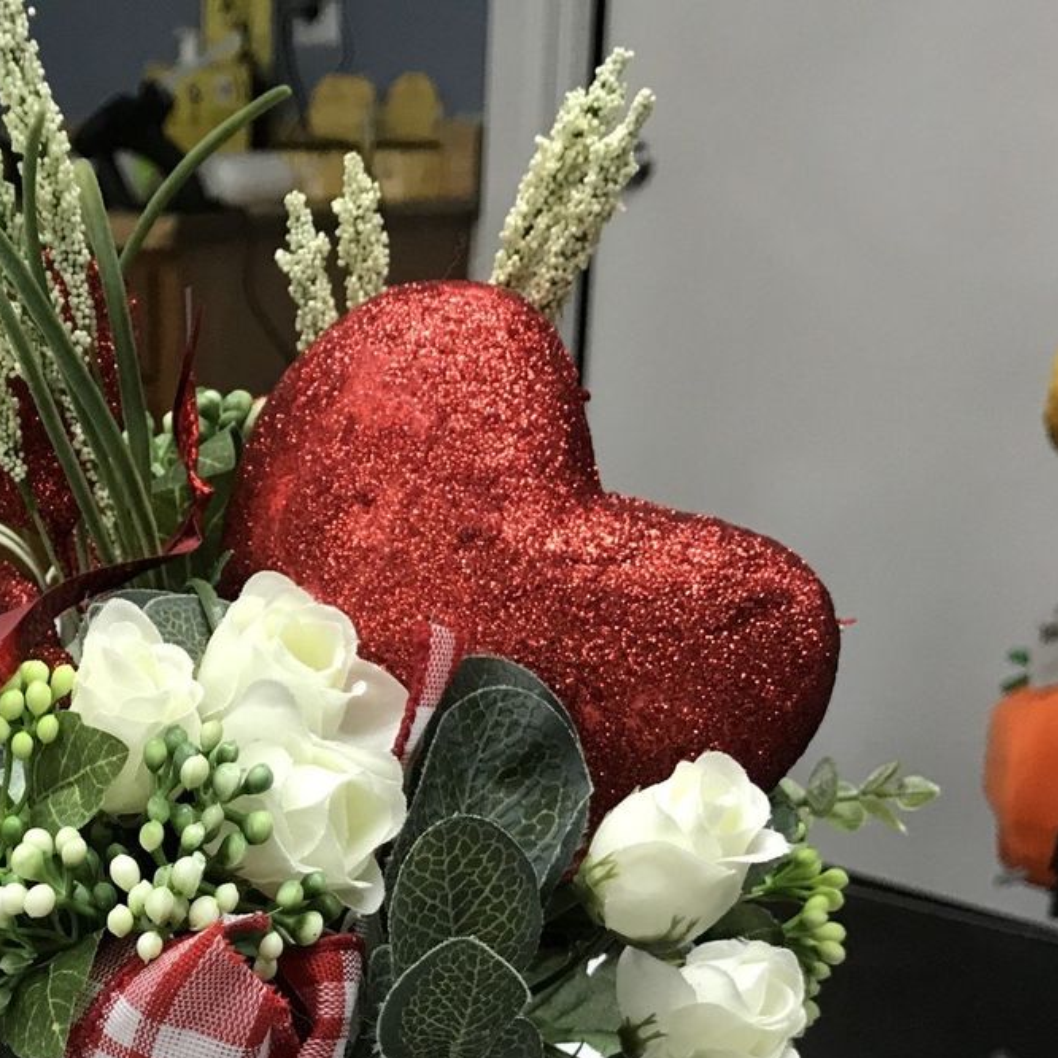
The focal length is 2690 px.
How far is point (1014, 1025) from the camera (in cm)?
202.3
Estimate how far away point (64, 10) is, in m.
2.564
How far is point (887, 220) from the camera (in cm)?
209.0
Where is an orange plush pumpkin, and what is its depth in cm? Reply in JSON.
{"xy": [1049, 776], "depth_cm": 176.2}
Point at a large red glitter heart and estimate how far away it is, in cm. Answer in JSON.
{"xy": [526, 537], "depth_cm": 57.8}
